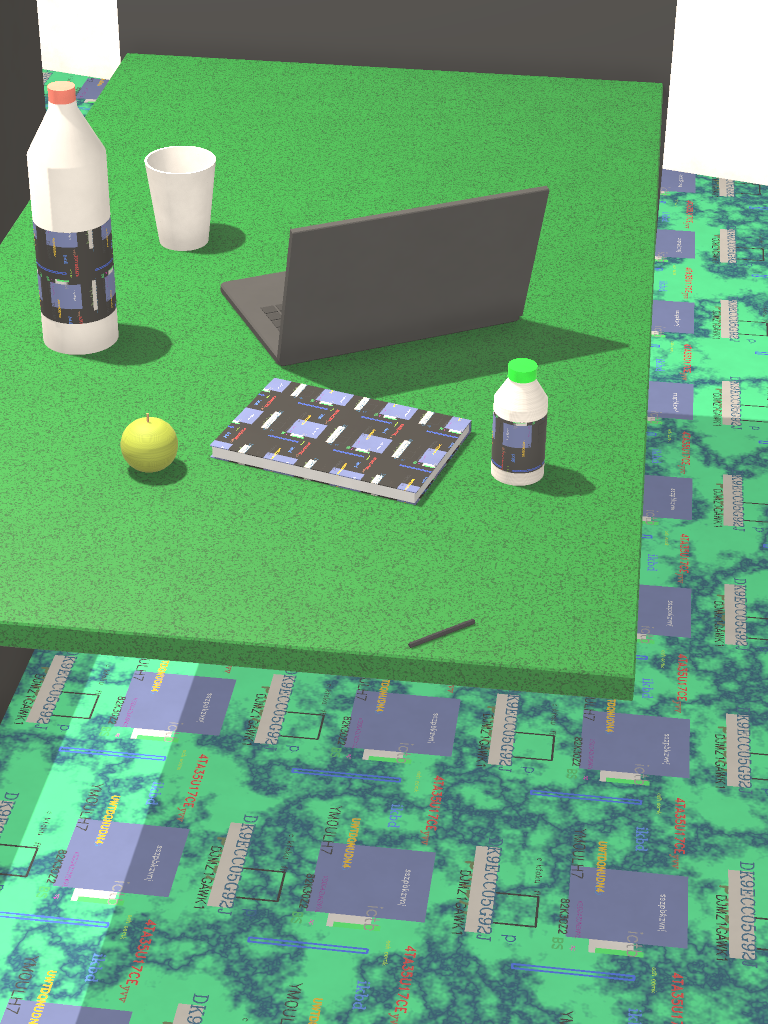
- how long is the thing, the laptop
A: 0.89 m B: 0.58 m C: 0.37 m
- C
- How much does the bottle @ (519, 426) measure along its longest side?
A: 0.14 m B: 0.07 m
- A
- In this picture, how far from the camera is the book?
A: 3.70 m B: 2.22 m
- B
